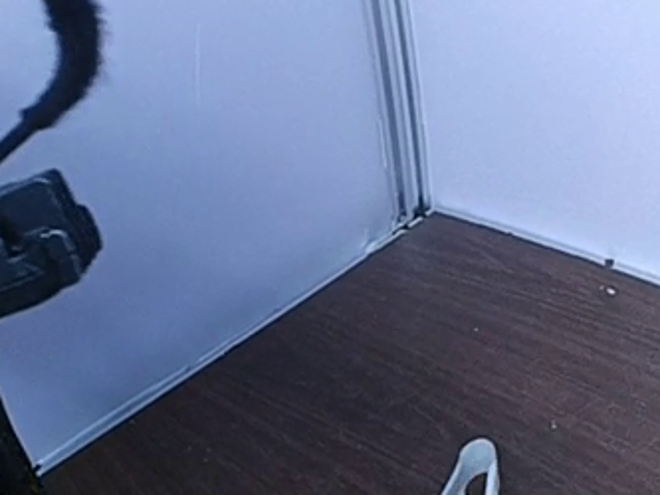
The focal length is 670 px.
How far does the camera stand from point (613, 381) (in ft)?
1.376

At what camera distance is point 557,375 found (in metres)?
0.432

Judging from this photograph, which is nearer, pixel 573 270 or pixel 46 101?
pixel 46 101

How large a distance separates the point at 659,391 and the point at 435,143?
1.118ft

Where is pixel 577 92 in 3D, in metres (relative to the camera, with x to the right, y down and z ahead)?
(0.206, -0.131, 0.526)

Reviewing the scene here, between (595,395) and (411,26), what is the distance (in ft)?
1.228

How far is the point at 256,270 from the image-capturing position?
57.5 cm

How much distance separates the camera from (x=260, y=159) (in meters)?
0.553

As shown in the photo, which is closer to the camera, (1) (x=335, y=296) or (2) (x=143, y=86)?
(2) (x=143, y=86)

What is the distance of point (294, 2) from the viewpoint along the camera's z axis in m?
0.541

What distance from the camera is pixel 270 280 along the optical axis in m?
0.588

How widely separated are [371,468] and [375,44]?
396 mm

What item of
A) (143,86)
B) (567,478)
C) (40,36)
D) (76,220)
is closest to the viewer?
(76,220)

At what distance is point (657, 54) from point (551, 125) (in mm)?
122

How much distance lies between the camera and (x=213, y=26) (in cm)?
49.1

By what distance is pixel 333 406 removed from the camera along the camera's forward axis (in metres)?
0.433

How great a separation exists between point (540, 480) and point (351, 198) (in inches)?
13.78

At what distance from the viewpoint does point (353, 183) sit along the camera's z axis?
2.095 feet

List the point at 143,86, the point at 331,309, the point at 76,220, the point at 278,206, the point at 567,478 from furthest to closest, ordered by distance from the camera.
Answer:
the point at 278,206, the point at 331,309, the point at 143,86, the point at 567,478, the point at 76,220

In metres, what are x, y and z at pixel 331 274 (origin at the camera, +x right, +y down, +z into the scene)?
(0.002, 0.023, 0.590)

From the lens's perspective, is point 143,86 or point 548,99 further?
point 548,99

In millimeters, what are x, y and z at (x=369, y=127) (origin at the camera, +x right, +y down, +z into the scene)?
(39, -114, 639)

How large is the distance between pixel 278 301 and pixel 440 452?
0.254 meters
